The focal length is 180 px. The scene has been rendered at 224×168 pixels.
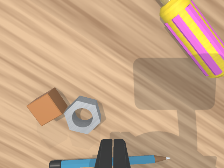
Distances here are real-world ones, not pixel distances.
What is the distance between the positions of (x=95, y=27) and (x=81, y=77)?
4.1 cm

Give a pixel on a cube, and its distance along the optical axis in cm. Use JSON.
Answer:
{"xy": [47, 106], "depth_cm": 13.1}

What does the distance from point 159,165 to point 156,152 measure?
14 mm

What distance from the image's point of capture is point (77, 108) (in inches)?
5.42

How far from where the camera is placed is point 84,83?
0.147 meters

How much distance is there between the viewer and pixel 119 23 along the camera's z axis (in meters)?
0.136

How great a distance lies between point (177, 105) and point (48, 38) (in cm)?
12.0

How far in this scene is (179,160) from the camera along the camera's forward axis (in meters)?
0.165

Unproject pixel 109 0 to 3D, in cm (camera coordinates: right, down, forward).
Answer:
(-0.2, -6.2, 13.3)

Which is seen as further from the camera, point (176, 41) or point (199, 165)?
point (199, 165)

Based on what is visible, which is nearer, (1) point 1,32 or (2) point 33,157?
(1) point 1,32

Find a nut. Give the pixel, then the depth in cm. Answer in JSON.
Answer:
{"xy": [80, 123], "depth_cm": 14.7}

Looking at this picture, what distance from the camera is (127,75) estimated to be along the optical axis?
146mm

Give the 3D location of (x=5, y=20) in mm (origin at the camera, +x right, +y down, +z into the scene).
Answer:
(-81, -49, 135)

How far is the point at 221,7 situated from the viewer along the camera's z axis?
13.5cm

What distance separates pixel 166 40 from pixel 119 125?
0.081 meters

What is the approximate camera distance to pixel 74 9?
0.134 m

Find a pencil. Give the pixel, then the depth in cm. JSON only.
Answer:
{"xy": [92, 161], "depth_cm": 15.8}

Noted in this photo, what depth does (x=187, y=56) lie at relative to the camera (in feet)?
0.470
